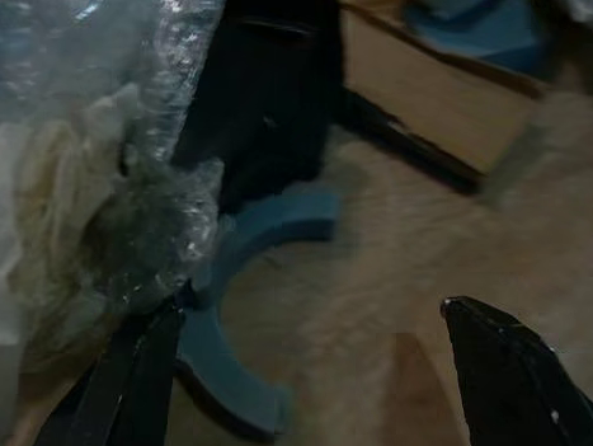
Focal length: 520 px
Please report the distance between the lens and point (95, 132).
Its depth is about 8.0 centimetres.
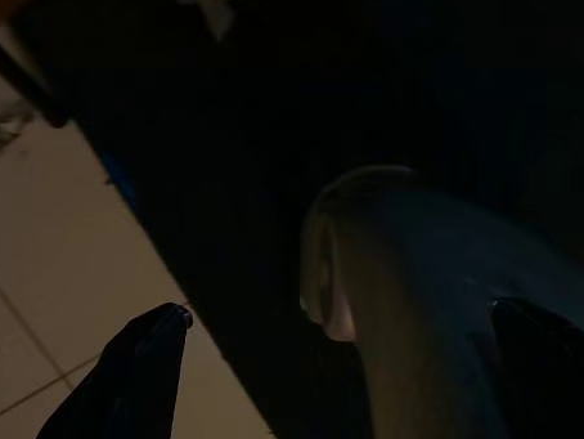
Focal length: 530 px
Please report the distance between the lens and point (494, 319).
Its depth is about 10.9 centimetres.
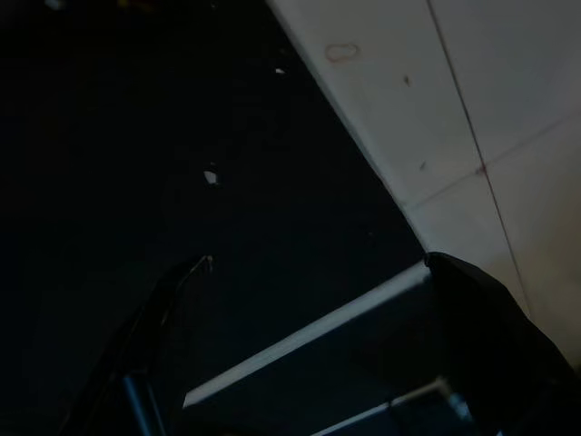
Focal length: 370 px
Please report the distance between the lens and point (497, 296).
Its depth is about 8.0 centimetres.
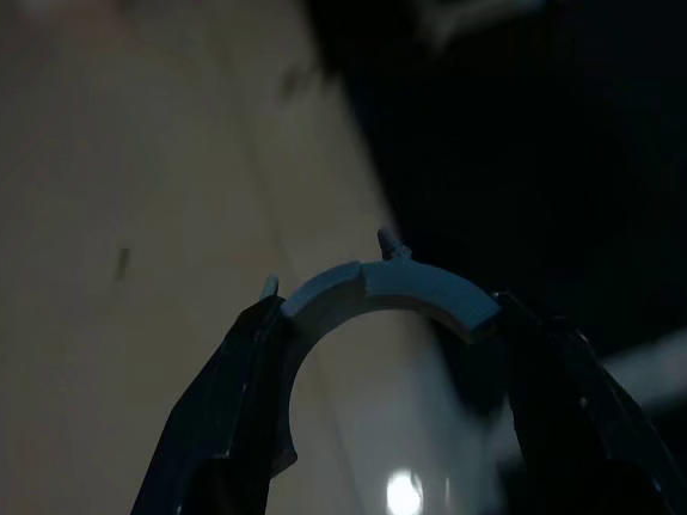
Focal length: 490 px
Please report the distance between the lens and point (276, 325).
Its depth is about 9.1 centimetres.
